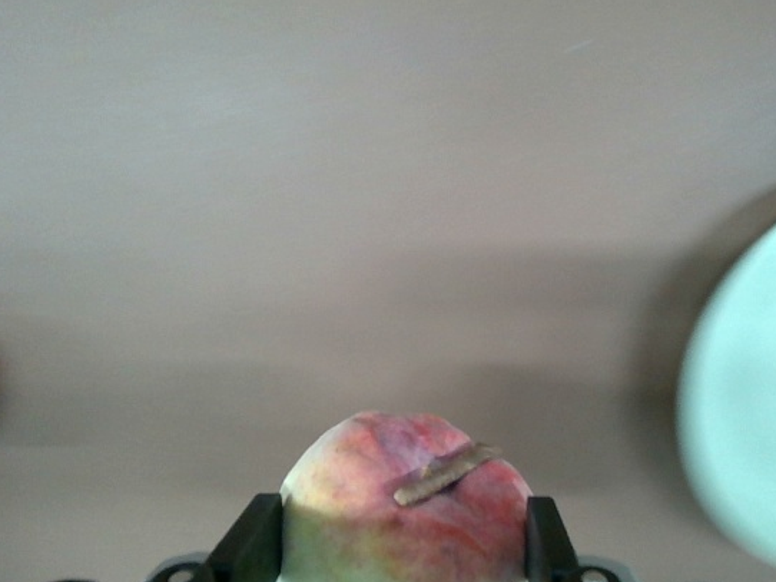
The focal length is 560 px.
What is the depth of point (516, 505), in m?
0.15
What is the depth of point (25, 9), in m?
0.26
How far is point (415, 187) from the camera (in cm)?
28.5
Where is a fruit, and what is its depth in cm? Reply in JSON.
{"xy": [385, 579], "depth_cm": 13.2}
